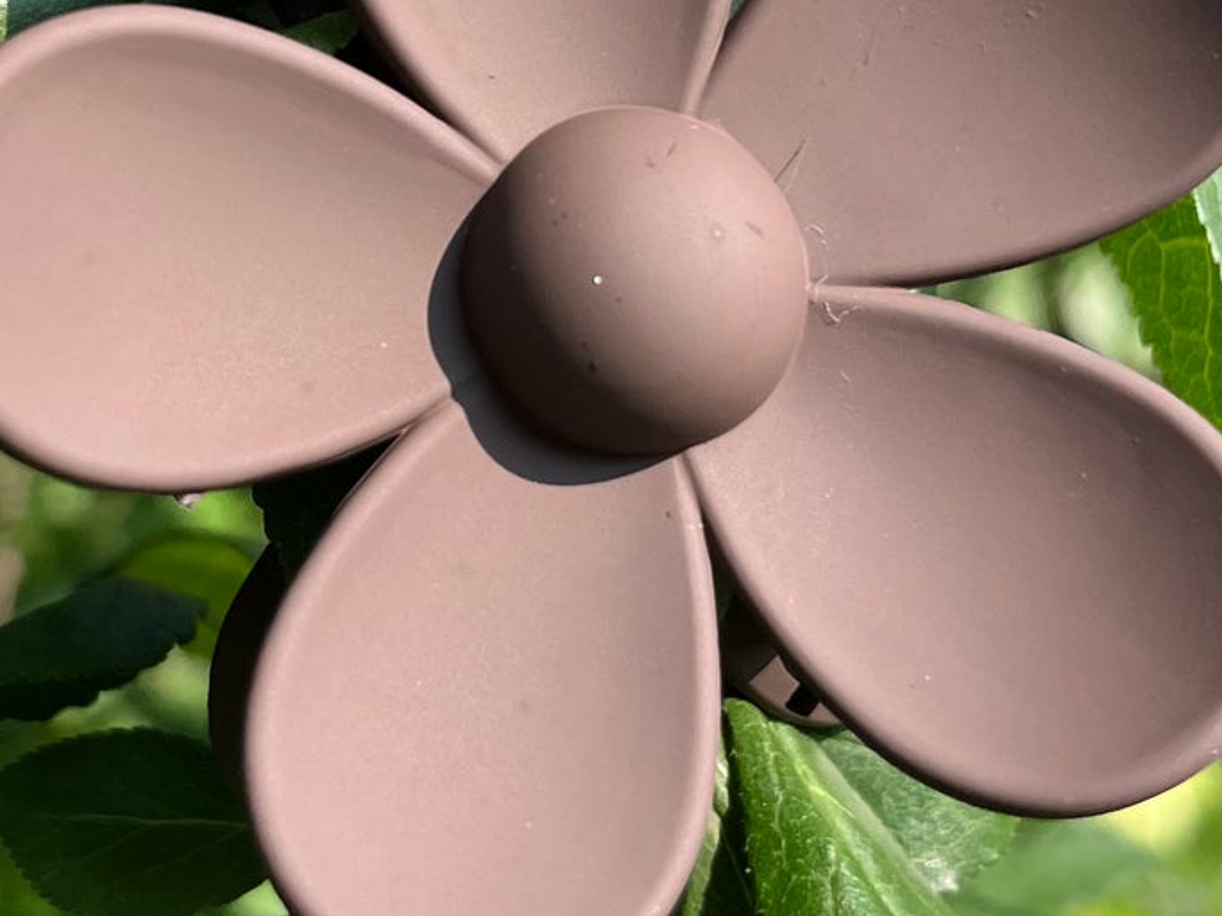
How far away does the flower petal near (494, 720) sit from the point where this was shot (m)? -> Around 0.157 m.
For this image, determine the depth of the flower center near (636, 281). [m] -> Depth: 0.154 m.
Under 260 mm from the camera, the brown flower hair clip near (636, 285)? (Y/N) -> Y
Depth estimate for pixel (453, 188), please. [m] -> The camera is 0.161 m from pixel (453, 188).
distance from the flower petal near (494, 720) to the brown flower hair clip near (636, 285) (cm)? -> Roughly 2.2 cm.
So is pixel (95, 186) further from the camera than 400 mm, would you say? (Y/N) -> N
